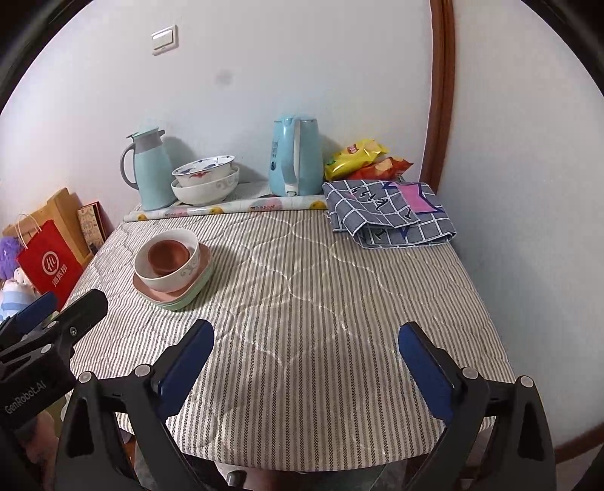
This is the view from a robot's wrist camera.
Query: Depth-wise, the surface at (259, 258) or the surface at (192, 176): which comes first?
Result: surface at (259, 258)
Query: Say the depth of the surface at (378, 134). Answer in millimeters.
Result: 608
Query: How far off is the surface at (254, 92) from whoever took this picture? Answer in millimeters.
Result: 514
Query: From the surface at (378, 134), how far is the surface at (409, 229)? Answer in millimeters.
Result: 347
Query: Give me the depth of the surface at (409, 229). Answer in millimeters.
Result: 456
